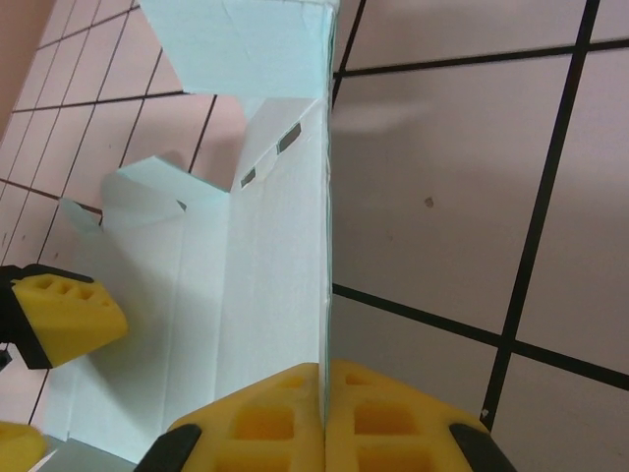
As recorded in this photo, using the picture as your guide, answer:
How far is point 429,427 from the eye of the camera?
0.062m

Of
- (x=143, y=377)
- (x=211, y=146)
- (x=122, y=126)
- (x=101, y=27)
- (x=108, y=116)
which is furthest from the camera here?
(x=101, y=27)

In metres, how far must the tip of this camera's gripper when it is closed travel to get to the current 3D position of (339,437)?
0.034

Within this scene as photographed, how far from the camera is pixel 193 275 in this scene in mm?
212

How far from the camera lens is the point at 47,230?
0.370 meters

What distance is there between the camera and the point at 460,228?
13.7 centimetres

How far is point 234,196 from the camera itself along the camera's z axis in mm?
207

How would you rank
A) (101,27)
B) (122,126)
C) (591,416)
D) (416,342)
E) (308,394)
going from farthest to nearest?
(101,27) → (122,126) → (416,342) → (591,416) → (308,394)

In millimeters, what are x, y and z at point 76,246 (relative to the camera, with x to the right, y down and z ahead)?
(-199, 5, 322)

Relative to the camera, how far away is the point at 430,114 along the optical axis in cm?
15.5

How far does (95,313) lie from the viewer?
0.711ft

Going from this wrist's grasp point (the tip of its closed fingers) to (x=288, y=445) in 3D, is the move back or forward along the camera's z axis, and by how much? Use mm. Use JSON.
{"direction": "back", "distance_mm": 35}

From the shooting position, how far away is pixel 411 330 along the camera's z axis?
5.44 inches

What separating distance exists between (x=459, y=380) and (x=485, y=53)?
0.120 meters

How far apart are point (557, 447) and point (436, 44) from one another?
151mm

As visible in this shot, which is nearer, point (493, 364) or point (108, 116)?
point (493, 364)

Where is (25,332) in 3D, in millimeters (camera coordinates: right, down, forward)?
(-167, 54, 222)

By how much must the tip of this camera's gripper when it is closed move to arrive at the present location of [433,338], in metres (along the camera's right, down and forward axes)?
(0.039, -0.001, 0.040)

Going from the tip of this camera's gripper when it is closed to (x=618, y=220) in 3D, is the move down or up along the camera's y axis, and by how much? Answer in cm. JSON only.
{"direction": "up", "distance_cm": 4.0}

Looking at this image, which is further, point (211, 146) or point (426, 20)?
point (211, 146)

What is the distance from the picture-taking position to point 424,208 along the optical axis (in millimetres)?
147

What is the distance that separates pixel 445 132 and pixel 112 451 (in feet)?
0.794

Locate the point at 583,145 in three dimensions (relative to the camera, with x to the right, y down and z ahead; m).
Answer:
(0.084, -0.030, 0.120)

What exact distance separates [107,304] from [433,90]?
205 millimetres

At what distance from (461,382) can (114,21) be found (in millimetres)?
470

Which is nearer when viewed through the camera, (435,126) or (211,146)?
(435,126)
